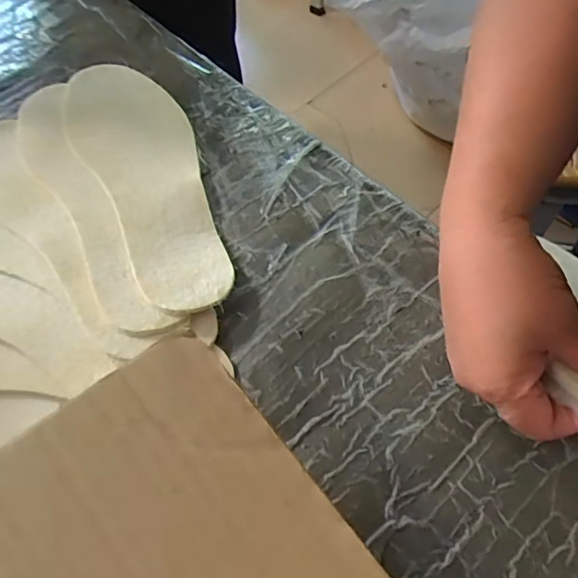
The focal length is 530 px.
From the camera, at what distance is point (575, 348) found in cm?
28.4

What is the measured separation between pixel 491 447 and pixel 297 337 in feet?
0.458

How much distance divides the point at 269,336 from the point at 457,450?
13.9 centimetres

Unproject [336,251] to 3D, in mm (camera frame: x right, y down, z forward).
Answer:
(34, -27, 391)

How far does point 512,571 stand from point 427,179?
1.473 m

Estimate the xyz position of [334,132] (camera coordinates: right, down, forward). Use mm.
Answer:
(135, -461, 1572)

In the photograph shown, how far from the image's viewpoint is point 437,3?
44.94 inches

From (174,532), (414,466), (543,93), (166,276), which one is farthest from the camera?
(166,276)

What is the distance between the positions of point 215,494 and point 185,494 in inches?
0.46

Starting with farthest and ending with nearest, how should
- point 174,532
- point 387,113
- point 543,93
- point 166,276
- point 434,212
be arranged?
point 387,113 > point 434,212 > point 166,276 > point 543,93 > point 174,532

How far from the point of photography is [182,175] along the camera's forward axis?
1.347ft

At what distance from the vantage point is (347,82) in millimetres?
1619

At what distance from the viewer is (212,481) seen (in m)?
0.217

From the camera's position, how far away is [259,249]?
1.308 ft

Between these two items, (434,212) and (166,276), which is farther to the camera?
(434,212)

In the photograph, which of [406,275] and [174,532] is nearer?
[174,532]

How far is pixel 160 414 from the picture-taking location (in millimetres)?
225

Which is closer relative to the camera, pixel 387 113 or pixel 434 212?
pixel 434 212

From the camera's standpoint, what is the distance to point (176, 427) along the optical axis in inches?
8.82

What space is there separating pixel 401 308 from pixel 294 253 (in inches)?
3.45

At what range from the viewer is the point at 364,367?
35.5 centimetres

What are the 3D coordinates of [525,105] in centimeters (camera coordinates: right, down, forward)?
(12.3, -9.5, 27.7)

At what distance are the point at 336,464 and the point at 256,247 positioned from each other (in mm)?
165
